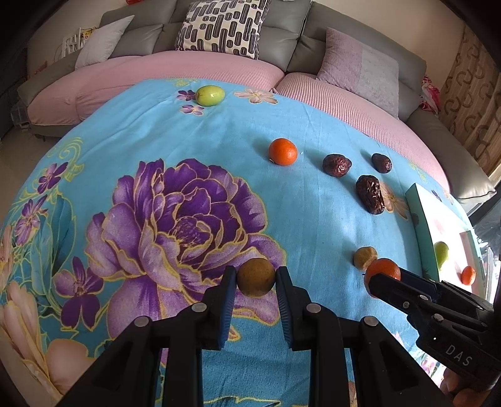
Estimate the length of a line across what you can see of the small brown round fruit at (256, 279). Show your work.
True size ~ 2.6 cm
Edge pixels: (256, 257), (256, 298)
Size in the image = 298 - 257 = 41 px
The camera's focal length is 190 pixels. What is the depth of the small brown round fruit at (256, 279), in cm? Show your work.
Distance = focal length * true size / size in the image = 190 * 2.6 / 41 = 12.0 cm
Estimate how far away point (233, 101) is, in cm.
29.6
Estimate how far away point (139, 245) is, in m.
0.134
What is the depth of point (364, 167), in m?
0.275
